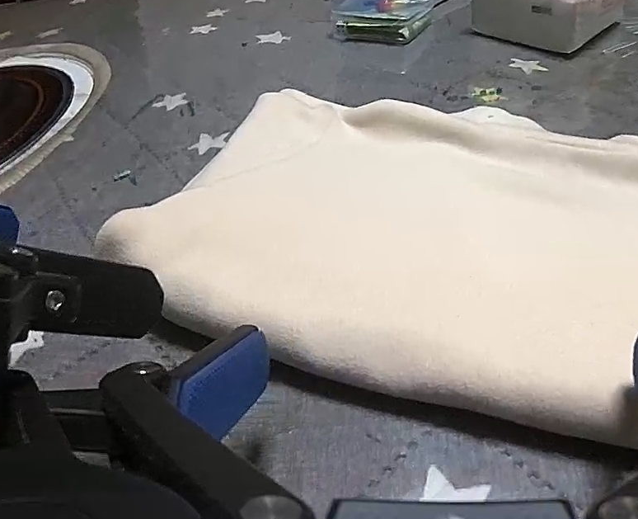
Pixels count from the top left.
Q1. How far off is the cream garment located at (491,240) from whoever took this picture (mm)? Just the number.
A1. 209

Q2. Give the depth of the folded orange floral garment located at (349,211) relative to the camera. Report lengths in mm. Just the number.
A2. Not visible

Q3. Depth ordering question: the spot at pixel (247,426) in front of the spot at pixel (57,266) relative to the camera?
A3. No

